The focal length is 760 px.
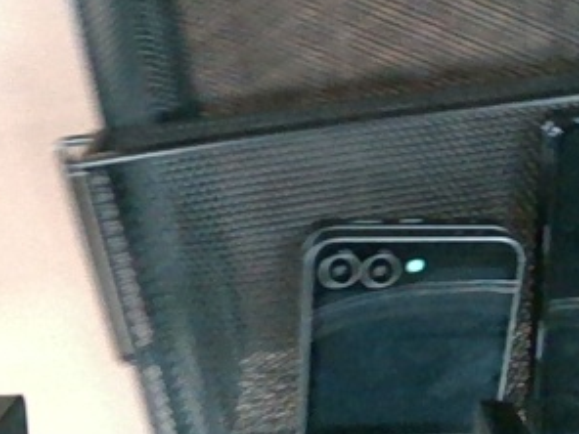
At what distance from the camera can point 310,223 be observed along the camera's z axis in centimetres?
26.0

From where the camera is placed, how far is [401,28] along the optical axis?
35.2 centimetres

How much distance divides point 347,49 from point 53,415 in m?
0.279

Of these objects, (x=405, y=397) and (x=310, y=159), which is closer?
(x=310, y=159)

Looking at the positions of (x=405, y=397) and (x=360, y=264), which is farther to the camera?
(x=405, y=397)

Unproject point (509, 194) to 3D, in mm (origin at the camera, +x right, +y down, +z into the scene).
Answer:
(73, -8, 251)

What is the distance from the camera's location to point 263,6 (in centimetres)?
34.9

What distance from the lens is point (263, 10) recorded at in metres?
0.350

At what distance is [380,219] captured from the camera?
25.3cm

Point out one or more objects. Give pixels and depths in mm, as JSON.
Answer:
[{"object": "small squarish black phone", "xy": [411, 333], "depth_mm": 262}]

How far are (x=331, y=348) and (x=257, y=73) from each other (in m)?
0.155

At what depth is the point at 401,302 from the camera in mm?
256

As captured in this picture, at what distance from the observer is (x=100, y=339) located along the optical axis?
438 mm

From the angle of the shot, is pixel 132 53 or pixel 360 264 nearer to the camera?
pixel 360 264

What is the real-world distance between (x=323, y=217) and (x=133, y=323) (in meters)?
0.076

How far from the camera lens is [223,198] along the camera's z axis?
0.255m

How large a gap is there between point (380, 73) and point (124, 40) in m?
0.136

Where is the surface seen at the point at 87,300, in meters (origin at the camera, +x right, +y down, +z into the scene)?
(-0.111, 0.045, 0.426)
